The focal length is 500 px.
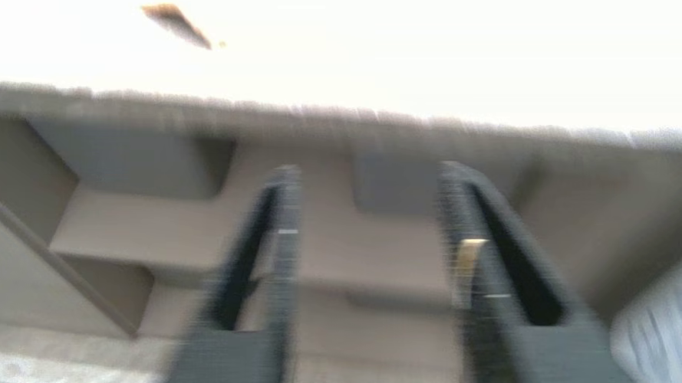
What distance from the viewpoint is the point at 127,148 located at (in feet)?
2.210

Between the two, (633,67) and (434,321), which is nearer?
(633,67)

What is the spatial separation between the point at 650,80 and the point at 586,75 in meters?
0.044

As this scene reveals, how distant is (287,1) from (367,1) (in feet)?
0.218

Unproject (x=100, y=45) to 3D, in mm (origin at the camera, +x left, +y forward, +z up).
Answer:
(190, 386, 115)

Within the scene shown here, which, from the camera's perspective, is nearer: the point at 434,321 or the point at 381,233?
the point at 381,233

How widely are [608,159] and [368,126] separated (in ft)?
0.569

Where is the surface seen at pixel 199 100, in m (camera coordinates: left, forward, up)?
(0.102, 0.356, 0.066)

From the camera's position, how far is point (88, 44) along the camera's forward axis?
15.27 inches

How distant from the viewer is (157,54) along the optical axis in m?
0.379

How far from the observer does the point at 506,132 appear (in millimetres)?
345

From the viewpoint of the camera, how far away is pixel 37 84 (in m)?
0.365

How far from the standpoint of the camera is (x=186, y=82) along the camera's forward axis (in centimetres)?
36.1

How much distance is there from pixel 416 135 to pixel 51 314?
3.162ft

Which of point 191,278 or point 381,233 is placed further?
point 191,278

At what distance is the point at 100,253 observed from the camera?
757mm

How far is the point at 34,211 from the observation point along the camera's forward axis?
71.9cm

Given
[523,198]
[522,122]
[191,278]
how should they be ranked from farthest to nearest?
1. [191,278]
2. [523,198]
3. [522,122]

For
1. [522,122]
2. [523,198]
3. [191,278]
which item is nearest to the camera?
[522,122]

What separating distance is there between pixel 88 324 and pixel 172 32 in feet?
2.809

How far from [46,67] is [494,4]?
35.5cm

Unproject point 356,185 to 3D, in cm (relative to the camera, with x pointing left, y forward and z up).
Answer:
(-2.2, 72.1, 0.8)

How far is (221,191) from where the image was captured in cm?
80.8
